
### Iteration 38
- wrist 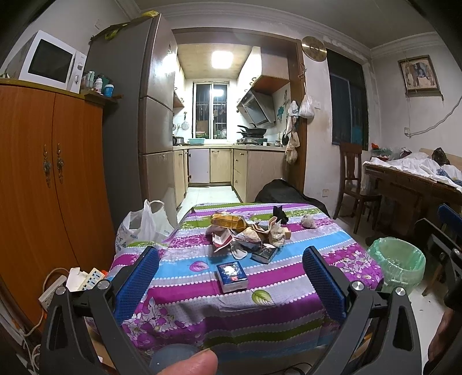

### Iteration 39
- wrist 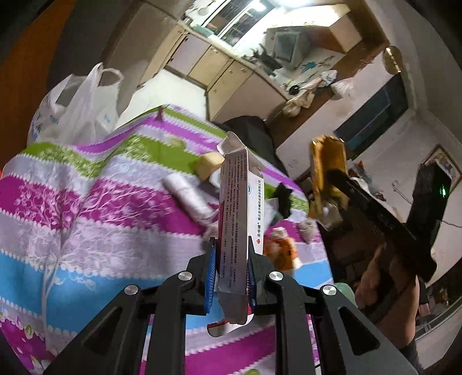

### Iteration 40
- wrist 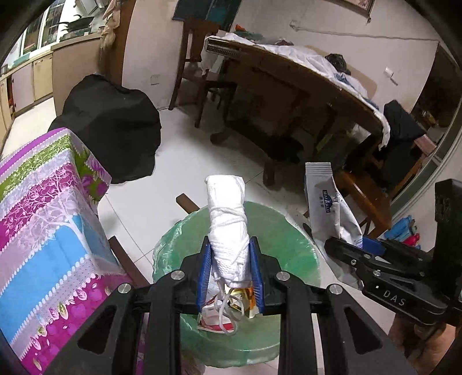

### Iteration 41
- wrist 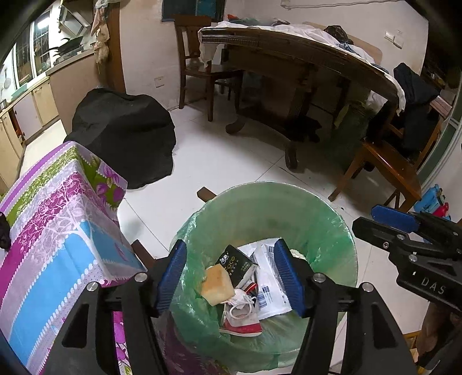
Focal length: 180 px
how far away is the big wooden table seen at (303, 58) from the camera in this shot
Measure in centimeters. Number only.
39.5
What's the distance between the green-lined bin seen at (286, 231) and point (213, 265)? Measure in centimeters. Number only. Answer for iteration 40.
22.7
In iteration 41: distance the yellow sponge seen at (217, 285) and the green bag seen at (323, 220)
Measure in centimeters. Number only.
18.9
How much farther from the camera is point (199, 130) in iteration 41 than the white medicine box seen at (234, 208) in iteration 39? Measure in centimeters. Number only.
113.1
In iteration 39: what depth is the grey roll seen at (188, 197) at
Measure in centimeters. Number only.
24.0
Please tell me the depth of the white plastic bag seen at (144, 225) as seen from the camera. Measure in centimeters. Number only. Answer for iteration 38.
77.1
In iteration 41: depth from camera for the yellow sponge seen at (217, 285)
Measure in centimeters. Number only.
21.2
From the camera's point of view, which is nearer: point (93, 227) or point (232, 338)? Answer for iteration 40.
point (232, 338)
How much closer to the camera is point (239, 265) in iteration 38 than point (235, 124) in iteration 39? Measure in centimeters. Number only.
105.2
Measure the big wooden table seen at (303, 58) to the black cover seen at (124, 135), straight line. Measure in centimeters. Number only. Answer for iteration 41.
94.1
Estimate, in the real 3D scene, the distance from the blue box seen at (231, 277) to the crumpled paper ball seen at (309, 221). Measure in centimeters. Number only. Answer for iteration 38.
37.4
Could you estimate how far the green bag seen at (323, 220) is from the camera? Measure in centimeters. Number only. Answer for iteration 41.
25.6
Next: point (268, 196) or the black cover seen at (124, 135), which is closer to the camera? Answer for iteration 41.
point (268, 196)
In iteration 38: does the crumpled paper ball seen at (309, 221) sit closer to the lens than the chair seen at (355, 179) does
yes
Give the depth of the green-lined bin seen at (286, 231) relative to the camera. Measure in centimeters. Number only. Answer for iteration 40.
31.1
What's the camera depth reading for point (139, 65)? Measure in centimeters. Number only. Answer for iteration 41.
93.6
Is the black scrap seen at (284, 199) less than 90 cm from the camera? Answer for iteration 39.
yes
